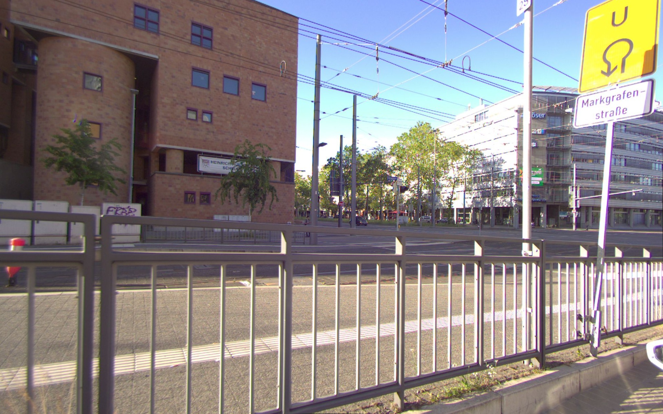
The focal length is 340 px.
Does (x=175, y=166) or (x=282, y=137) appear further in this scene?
(x=282, y=137)

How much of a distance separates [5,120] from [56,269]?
33016 millimetres

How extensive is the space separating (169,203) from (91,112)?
7.98 m

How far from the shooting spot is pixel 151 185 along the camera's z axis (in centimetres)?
2777

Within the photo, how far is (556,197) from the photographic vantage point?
211ft

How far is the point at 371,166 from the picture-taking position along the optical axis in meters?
59.7

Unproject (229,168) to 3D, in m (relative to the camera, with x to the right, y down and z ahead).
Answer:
(-7.75, -2.92, 25.18)

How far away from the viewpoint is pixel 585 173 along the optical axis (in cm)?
6558

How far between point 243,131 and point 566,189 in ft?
202

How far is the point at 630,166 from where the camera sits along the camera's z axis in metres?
69.6

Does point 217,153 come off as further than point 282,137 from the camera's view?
No

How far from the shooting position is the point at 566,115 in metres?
3.45

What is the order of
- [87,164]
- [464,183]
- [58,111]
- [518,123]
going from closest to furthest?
1. [518,123]
2. [87,164]
3. [58,111]
4. [464,183]

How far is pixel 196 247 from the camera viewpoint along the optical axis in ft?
35.4

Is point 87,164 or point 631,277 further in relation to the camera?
point 87,164

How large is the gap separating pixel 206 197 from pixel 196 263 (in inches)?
835

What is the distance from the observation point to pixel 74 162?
1912 cm

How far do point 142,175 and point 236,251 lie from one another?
92.8 ft

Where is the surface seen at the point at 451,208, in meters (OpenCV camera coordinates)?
(25.58, -0.25, 73.98)

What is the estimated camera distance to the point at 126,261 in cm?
901

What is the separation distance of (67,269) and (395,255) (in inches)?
353

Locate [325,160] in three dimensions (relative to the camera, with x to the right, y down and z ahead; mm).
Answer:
(-1783, -9742, 70665)

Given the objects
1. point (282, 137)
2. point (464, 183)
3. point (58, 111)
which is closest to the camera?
point (58, 111)
